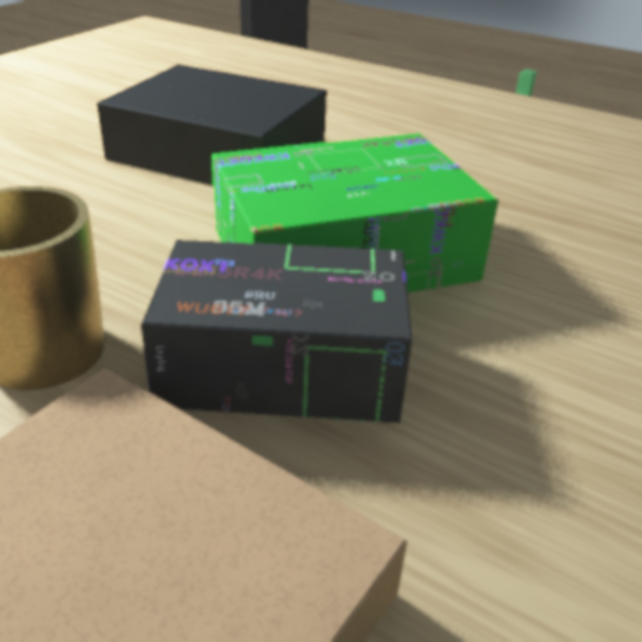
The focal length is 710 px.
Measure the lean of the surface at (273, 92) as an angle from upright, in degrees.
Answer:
90°
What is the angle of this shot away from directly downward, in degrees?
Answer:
54°
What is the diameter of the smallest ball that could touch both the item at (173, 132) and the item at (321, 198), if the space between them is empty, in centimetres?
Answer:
3.0 centimetres
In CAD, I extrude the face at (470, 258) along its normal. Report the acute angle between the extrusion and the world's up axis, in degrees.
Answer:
90°
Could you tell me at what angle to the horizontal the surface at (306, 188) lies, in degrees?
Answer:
0°
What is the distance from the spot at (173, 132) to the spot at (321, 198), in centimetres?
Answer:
13.5 centimetres
